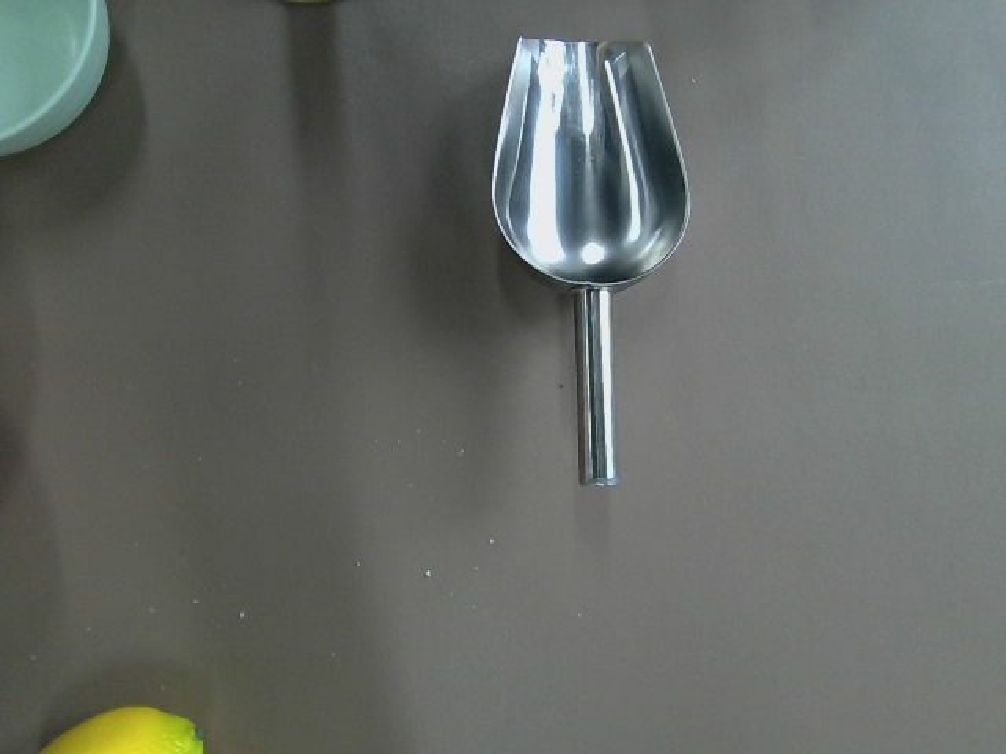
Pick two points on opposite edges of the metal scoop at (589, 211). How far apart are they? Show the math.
Real span ≈ 21.4 cm
Endpoints: (580, 451), (596, 43)
Apparent span = √((596 - 580)² + (451 - 43)²) = 408 px
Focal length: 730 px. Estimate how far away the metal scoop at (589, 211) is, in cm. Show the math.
Depth = focal length · real span / apparent span = 730 · 21.4 / 408 = 38.3 cm
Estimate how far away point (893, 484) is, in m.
0.39
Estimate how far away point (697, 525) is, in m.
0.39
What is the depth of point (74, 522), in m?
0.37
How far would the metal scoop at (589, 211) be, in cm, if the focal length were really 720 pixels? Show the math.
Depth = focal length · real span / apparent span = 720 · 21.4 / 408 = 37.8 cm
